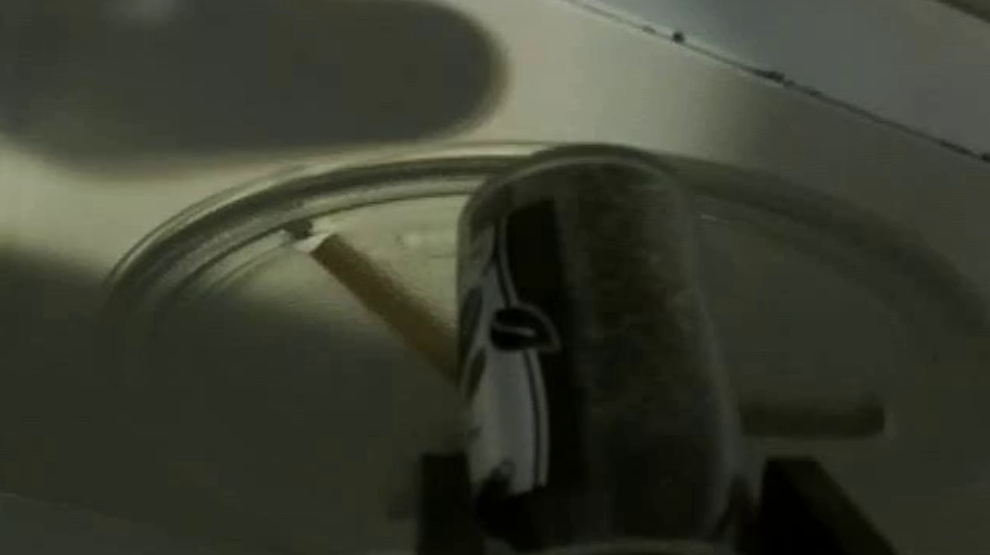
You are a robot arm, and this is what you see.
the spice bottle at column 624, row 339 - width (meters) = 0.040
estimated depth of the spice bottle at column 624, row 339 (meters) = 0.171
